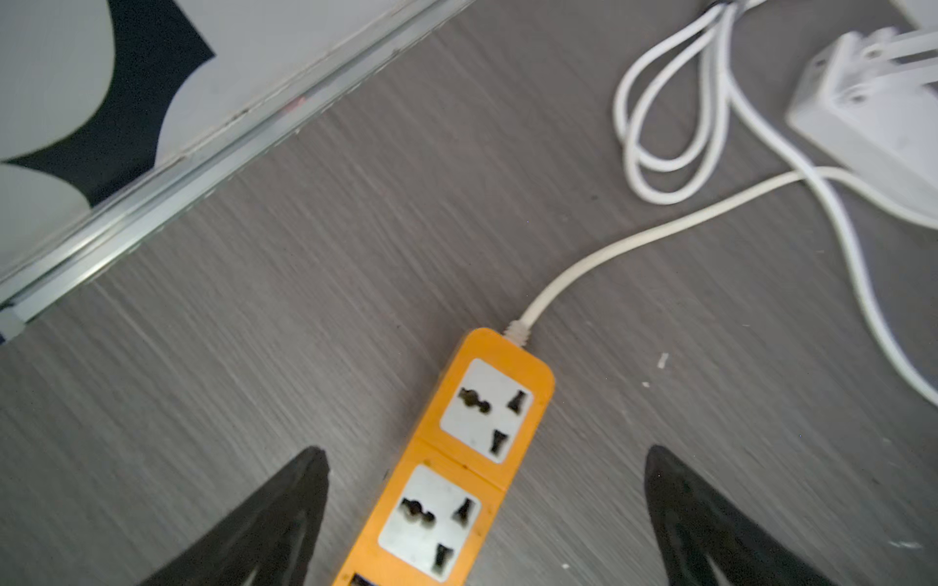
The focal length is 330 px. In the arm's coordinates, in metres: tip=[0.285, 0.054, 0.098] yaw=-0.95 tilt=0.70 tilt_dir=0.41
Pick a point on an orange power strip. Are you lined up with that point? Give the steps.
Orange power strip: at (487, 411)
Where the gripper would land, going straight down: (458, 430)
Error right in the picture ≈ 0.013 m
Error up in the picture ≈ 0.007 m
Picture right, in the arm's axes = (cos(yaw), sin(yaw)) = (cos(-0.95), sin(-0.95)) = (0.582, -0.813)
Picture up, in the arm's axes = (-sin(yaw), cos(yaw)) = (0.813, 0.582)
Move = error right × picture right + error up × picture up = 0.013 × (0.582, -0.813) + 0.007 × (0.813, 0.582) = (0.013, -0.006) m
New position = tip + move = (0.285, 0.054) + (0.013, -0.006) = (0.298, 0.048) m
Length of the move = √(0.013² + (-0.006)²) = 0.014 m
Lined up (within 0.02 m)? 0.014 < 0.02, so yes
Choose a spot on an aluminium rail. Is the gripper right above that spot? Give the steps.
Aluminium rail: at (202, 168)
Where the gripper would land, going straight down: (458, 430)
Error right in the picture ≈ -0.143 m
Error up in the picture ≈ 0.129 m
Picture right, in the arm's axes = (cos(yaw), sin(yaw)) = (cos(-0.95), sin(-0.95)) = (0.582, -0.813)
Picture up, in the arm's axes = (-sin(yaw), cos(yaw)) = (0.813, 0.582)
Move = error right × picture right + error up × picture up = -0.143 × (0.582, -0.813) + 0.129 × (0.813, 0.582) = (0.022, 0.191) m
New position = tip + move = (0.285, 0.054) + (0.022, 0.191) = (0.307, 0.245) m
Length of the move = √(0.022² + 0.191²) = 0.192 m
Lined up (within 0.02 m)? 0.192 ≥ 0.02, so no
